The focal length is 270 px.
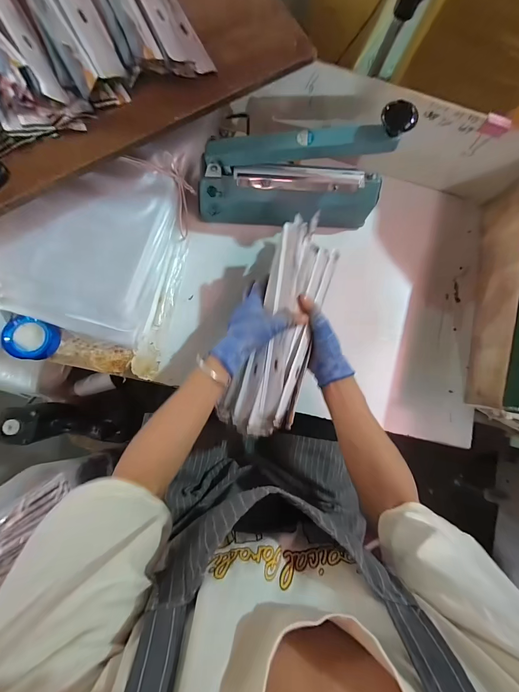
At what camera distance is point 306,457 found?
19.16 inches

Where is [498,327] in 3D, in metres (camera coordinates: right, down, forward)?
(0.418, -0.032, 0.479)

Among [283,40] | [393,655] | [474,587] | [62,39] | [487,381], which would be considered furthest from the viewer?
[487,381]

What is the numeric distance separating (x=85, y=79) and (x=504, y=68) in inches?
48.33

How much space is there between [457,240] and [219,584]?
688 millimetres

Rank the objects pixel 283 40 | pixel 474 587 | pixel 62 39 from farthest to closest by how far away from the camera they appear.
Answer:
1. pixel 283 40
2. pixel 62 39
3. pixel 474 587

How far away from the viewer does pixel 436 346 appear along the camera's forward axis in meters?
0.524

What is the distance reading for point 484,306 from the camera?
0.526m

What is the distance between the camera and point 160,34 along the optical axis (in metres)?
0.331

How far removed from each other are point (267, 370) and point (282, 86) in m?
0.469

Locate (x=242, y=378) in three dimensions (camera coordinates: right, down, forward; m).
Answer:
(-0.024, 0.046, 0.391)

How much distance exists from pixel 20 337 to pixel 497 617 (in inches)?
24.20

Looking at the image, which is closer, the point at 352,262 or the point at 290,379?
the point at 290,379

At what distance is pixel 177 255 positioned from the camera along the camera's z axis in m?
0.483

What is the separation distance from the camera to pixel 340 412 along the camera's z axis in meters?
0.380

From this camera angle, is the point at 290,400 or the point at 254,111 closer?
the point at 290,400

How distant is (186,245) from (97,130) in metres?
0.188

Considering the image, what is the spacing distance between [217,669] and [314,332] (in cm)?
33.0

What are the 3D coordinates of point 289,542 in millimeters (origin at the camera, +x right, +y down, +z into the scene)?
(27, 180, 251)

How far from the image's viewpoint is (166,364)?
461 millimetres

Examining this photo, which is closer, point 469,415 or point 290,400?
point 290,400

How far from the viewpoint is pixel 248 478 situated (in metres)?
0.486

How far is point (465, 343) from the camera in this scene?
52.7 centimetres
